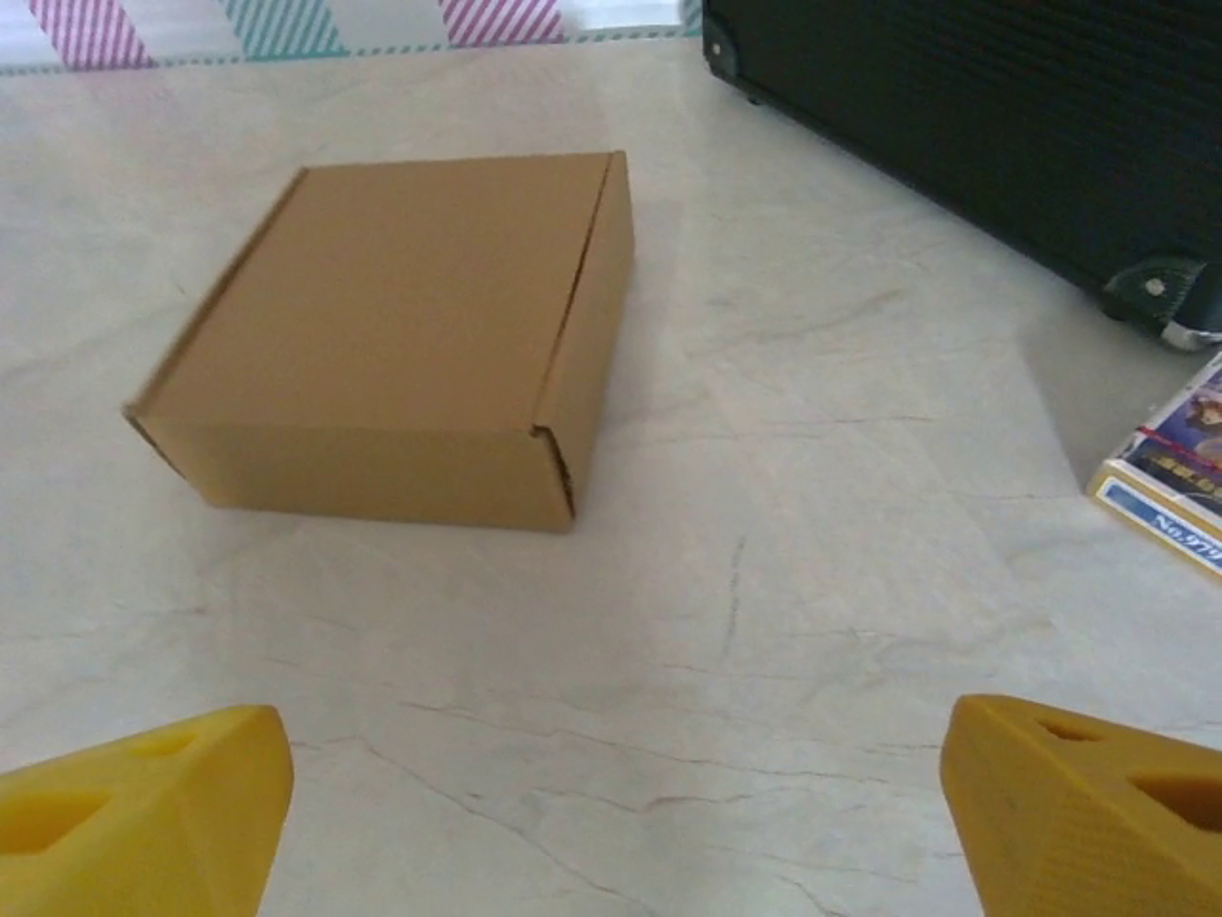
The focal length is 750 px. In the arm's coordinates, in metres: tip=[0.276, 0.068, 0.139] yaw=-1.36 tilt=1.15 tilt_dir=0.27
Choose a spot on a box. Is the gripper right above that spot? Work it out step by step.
Box: pixel (401, 333)
Spot straight below the gripper: (676, 911)
Gap right in the picture ≈ -0.081 m
Gap up in the picture ≈ 0.167 m
Picture right, in the arm's axes = (cos(yaw), sin(yaw)) = (cos(-1.36), sin(-1.36)) = (0.209, -0.978)
Picture up, in the arm's axes = (-sin(yaw), cos(yaw)) = (0.978, 0.209)
Move = gap right × picture right + gap up × picture up = -0.081 × (0.209, -0.978) + 0.167 × (0.978, 0.209) = (0.146, 0.114) m
Target = tip + move = (0.276, 0.068) + (0.146, 0.114) = (0.422, 0.182) m
Length of the move = √(0.146² + 0.114²) = 0.185 m
Lined up (within 0.02 m)? 0.185 ≥ 0.02, so no
